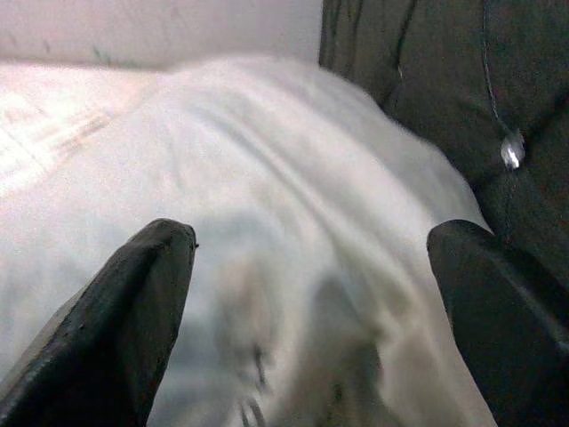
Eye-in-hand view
> Work out how far the pillow at 293,268 is from the camera's viewpoint. Tell me briefly.
The depth is 0.143 meters.
> Depth estimate for the surface at 519,130, please. Tell me briefly.
0.207 meters, roughly.
> Depth of the surface at 271,180 from the viewer? Tell me briefly.
Looks like 0.169 meters.
